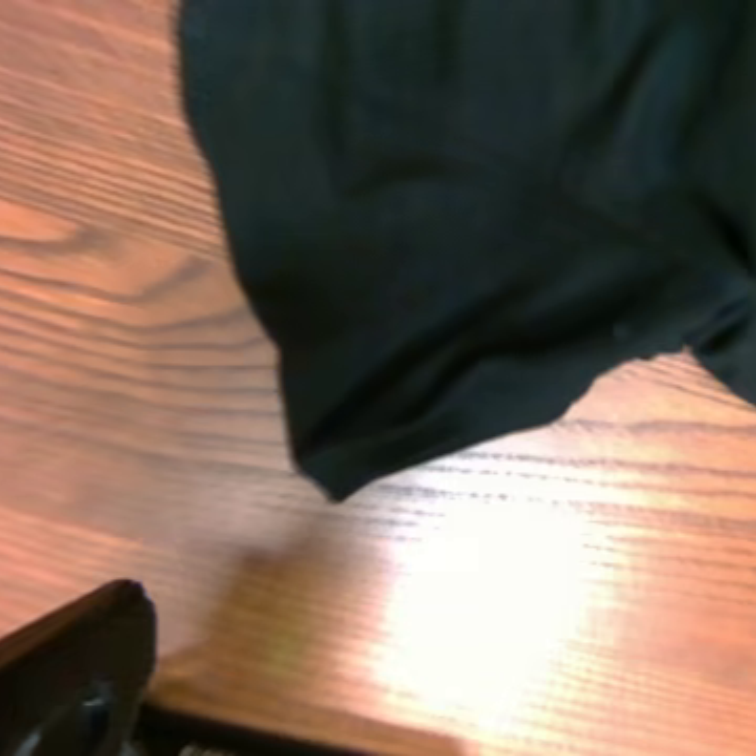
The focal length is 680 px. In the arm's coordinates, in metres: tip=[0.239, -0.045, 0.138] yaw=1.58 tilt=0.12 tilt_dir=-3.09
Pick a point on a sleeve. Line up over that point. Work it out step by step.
Sleeve: pixel (437, 276)
Spot straight below the gripper: (481, 337)
Error right in the image ≈ -0.015 m
Error up in the image ≈ 0.021 m
Image right, in the arm's axes = (cos(yaw), sin(yaw)) = (cos(1.58), sin(1.58)) = (-0.009, 1.000)
Image up, in the arm's axes = (-sin(yaw), cos(yaw)) = (-1.000, -0.009)
Move = error right × image right + error up × image up = -0.015 × (-0.009, 1.000) + 0.021 × (-1.000, -0.009) = (-0.021, -0.015) m
Target = tip + move = (0.239, -0.045) + (-0.021, -0.015) = (0.218, -0.060) m
Length of the move = √((-0.021)² + (-0.015)²) = 0.026 m
Lined up before the move (within 0.02 m)? 0.026 ≥ 0.02, so no
